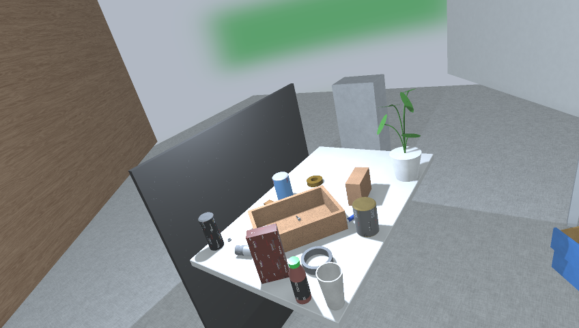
A string stretched from the surface at column 288, row 102 to the surface at column 421, row 195 would measure 151.4 cm.
A string stretched from the can at column 365, row 216 to the surface at column 276, row 275 would measure 32.1 cm.
A string stretched from the surface at column 376, row 231 to the surface at column 352, row 242 would measure 8.3 cm.
A string stretched from the surface at column 375, row 216 to the surface at column 440, row 272 would measure 116.1 cm.
